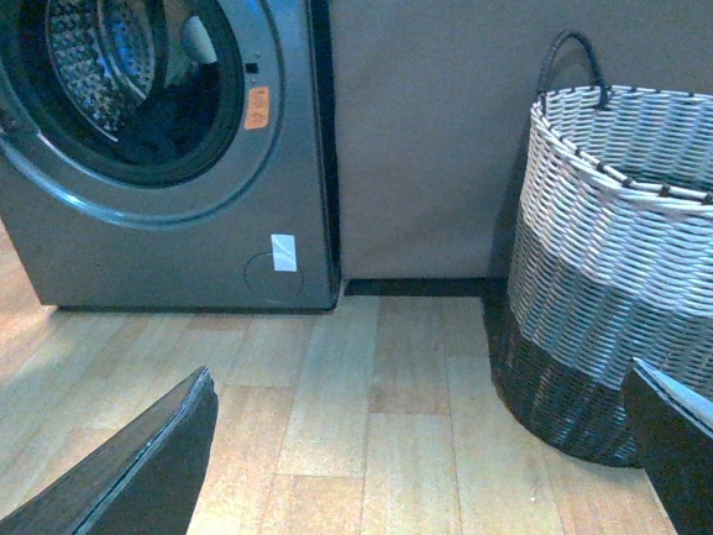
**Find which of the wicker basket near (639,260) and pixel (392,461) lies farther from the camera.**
pixel (392,461)

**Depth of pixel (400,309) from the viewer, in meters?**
approximately 0.994 metres

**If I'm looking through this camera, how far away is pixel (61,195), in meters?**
approximately 0.860 metres

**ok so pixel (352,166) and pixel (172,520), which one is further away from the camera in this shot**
pixel (352,166)

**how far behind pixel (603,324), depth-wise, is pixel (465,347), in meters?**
approximately 0.334 metres

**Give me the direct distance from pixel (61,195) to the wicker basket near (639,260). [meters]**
approximately 0.893 metres

